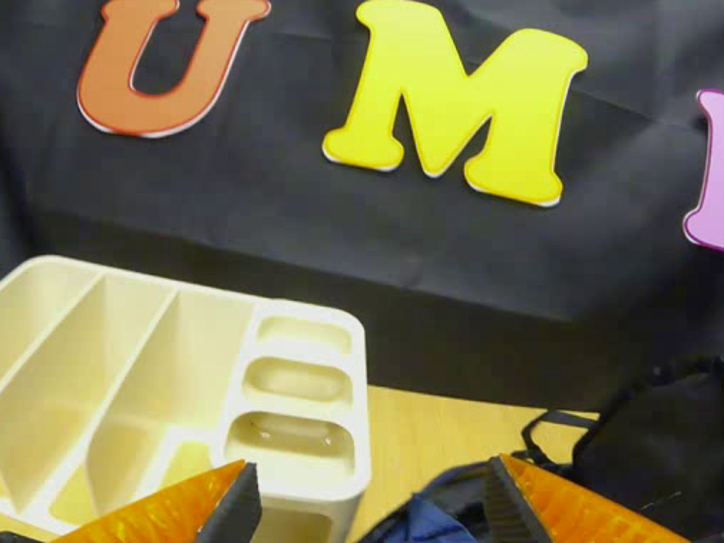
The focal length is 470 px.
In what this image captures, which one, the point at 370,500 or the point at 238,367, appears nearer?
the point at 238,367

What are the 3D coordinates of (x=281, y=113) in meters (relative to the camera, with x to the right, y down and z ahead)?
(-0.115, -0.253, 0.603)

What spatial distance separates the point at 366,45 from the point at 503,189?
309mm

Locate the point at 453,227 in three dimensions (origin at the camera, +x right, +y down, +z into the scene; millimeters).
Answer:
(127, -70, 619)

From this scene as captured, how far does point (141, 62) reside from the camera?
0.58 metres

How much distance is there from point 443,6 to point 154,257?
59.9cm

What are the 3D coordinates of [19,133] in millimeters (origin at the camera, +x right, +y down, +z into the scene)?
(-590, -271, 583)

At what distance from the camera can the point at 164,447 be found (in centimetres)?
40.2

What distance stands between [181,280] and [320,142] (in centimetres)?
30.0

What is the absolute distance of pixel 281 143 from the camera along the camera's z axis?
0.61m

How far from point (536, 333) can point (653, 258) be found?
220 mm

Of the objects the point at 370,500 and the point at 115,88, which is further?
the point at 115,88

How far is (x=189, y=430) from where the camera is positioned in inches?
17.22

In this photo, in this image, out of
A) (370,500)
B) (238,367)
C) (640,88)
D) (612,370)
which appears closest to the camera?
(238,367)

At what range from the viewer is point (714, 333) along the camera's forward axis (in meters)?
0.59

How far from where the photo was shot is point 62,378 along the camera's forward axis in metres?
0.34

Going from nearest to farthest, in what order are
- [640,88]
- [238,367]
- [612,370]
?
1. [238,367]
2. [640,88]
3. [612,370]

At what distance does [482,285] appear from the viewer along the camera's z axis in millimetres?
626

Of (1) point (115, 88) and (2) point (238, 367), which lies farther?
(1) point (115, 88)

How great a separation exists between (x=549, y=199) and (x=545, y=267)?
0.11 metres

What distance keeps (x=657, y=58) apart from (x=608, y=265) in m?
0.38

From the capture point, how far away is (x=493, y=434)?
0.57 meters

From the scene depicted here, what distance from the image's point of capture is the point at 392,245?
0.62m
